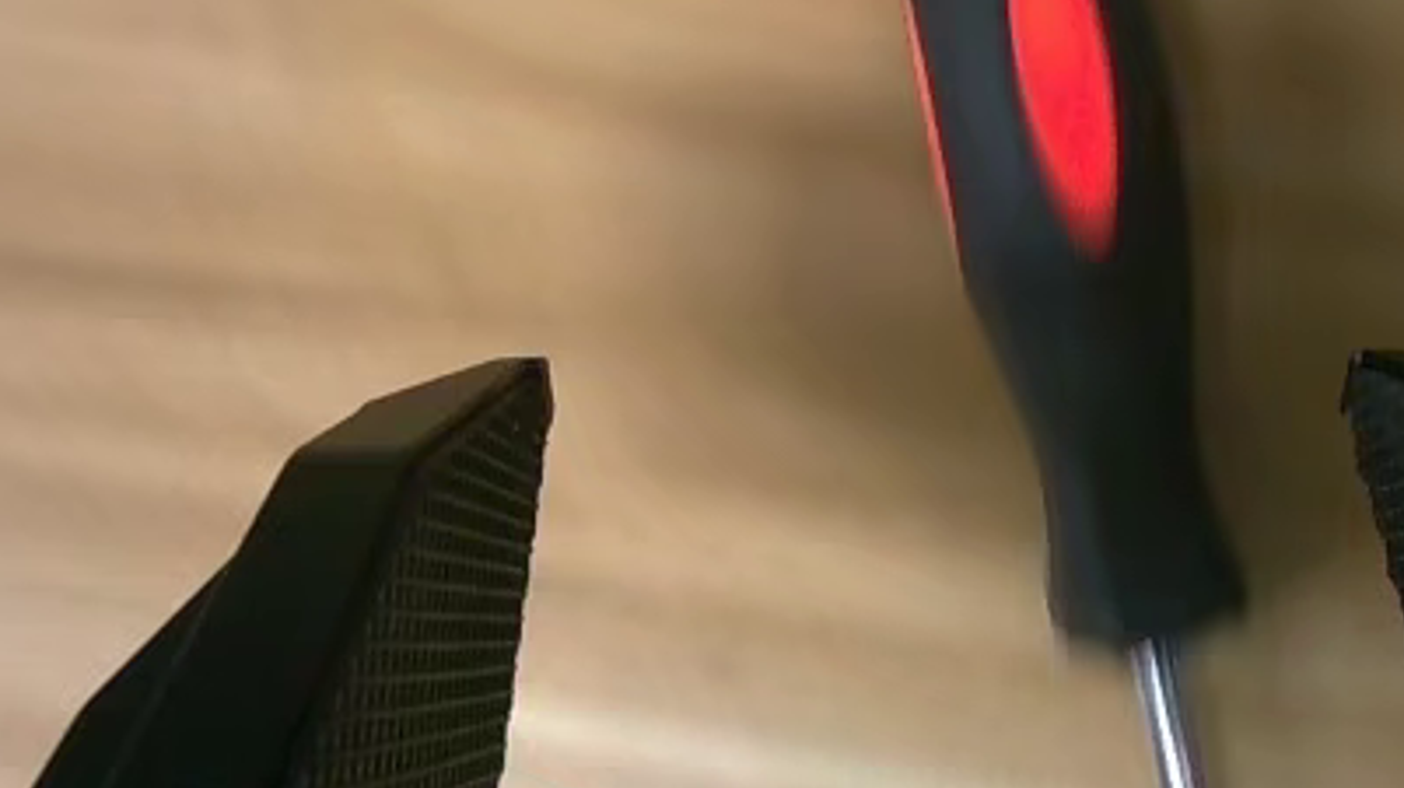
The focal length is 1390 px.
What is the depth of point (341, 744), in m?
0.064
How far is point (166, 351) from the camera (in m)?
0.156
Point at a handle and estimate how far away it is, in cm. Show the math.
Position in the image: (1055, 239)
Edge pixels: (952, 230), (1186, 188)
Apparent span = √((1186 - 952)² + (230 - 188)²) = 238 px
Physical span ≈ 2.4 cm
Depth = focal length × physical span / apparent span = 1390 × 2.4 / 238 = 14.0 cm
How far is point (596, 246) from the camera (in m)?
0.153
